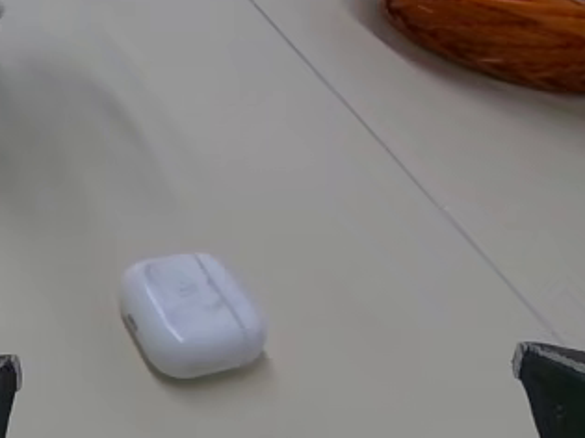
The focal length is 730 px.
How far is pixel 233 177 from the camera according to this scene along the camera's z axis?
0.35 metres

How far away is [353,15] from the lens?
1.901 ft

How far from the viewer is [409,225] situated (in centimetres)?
36.0

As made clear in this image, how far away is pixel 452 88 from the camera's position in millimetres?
516

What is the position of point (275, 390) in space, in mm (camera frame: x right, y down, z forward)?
(-6, 59, 245)

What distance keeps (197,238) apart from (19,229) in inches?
2.82

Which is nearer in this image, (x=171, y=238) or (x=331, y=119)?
(x=171, y=238)

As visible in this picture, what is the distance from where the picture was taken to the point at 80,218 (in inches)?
11.41

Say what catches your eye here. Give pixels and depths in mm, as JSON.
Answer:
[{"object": "earbud case", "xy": [195, 316], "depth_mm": 240}]

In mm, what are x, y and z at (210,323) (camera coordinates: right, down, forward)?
(-27, 35, 241)

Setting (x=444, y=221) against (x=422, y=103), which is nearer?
(x=444, y=221)

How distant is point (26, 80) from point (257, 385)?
0.700 feet

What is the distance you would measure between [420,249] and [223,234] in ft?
0.31

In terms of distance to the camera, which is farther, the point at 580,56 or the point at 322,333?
the point at 580,56

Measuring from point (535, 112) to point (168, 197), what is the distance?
304mm

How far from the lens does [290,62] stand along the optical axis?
477 millimetres

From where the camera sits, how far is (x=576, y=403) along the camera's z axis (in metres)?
0.09

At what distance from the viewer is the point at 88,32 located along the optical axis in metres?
0.43
